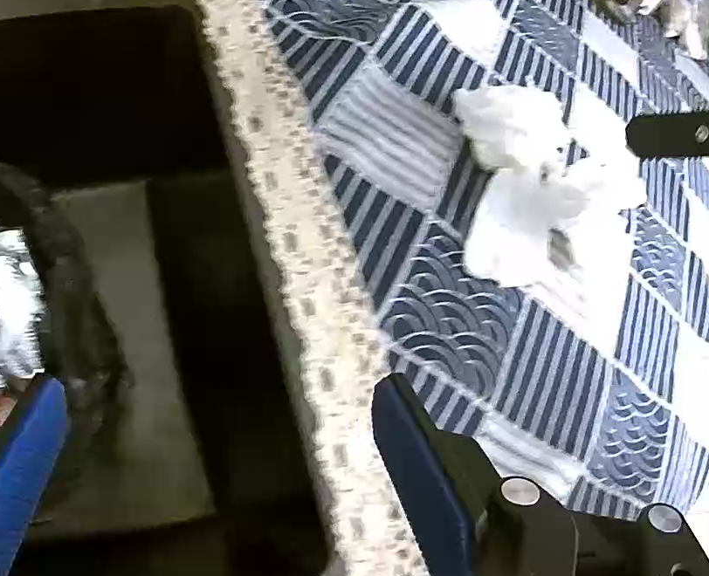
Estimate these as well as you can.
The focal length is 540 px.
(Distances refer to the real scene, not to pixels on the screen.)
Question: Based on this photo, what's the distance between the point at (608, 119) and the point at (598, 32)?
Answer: Looks like 0.133 m.

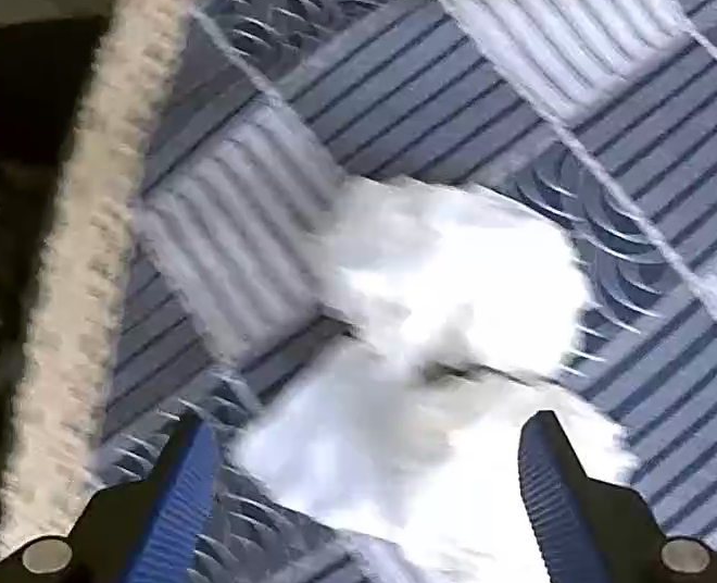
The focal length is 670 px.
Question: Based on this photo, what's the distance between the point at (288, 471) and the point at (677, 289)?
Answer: Looks like 0.147 m.

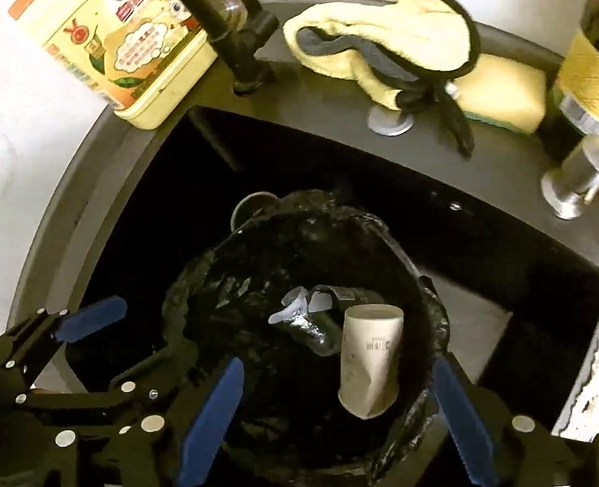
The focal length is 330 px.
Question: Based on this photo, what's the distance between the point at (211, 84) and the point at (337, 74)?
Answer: Looks like 0.138 m.

